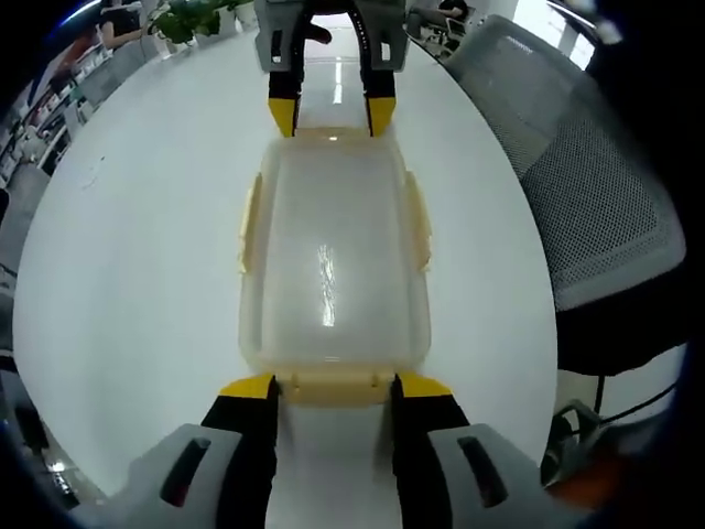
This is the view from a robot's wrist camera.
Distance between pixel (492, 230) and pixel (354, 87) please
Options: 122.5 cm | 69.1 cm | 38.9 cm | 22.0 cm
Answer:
22.0 cm
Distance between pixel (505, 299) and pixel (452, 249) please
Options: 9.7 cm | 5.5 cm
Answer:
5.5 cm
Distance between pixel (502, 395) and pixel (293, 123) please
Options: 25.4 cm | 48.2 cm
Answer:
25.4 cm
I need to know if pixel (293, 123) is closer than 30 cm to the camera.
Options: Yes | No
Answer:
Yes
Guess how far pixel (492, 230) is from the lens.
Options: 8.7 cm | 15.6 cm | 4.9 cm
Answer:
15.6 cm
